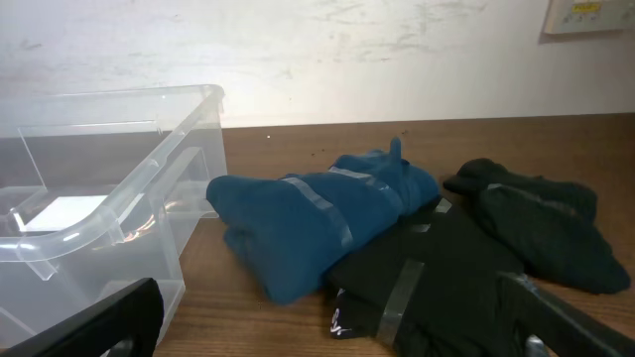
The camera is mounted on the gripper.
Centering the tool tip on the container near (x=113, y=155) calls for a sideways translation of 25.6 cm to the left.
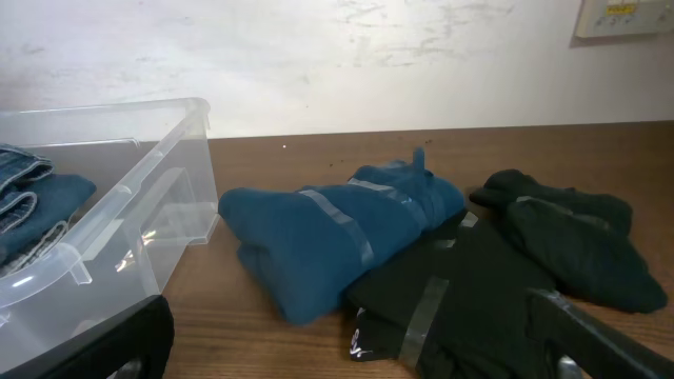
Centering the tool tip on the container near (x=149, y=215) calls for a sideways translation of 14.1 cm to the left.
